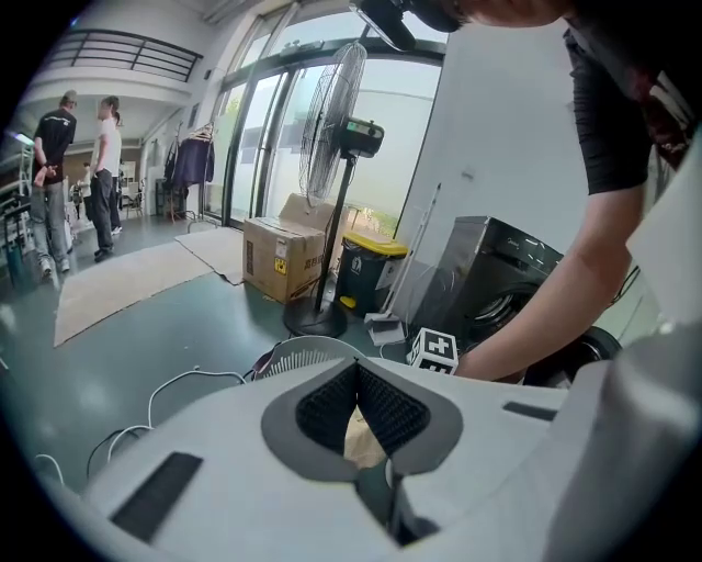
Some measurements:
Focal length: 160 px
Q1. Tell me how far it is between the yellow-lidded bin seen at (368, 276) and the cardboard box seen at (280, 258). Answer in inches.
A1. 22 in

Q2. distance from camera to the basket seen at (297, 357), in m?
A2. 0.50 m

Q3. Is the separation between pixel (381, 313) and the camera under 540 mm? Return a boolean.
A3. false

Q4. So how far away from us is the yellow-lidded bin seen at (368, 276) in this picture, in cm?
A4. 105 cm

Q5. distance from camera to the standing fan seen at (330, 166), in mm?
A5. 667 mm

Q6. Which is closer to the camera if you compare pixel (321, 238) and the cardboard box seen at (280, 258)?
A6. the cardboard box seen at (280, 258)

